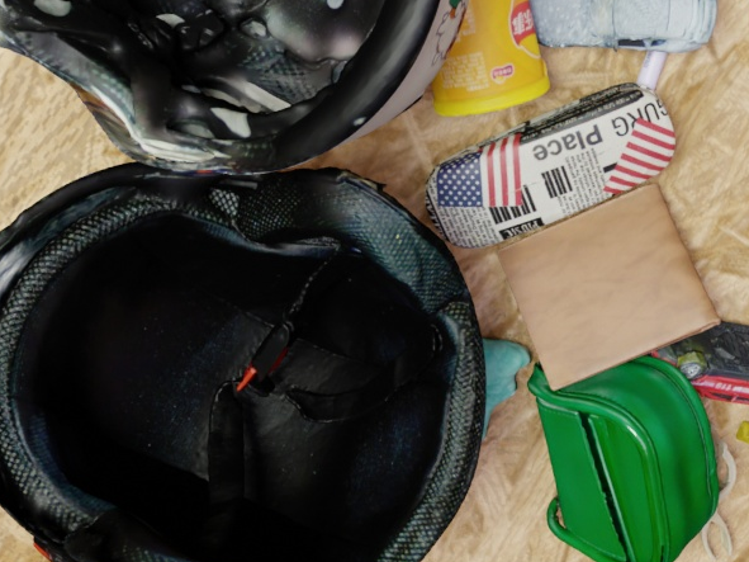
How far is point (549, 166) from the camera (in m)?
0.71
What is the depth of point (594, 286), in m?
0.73
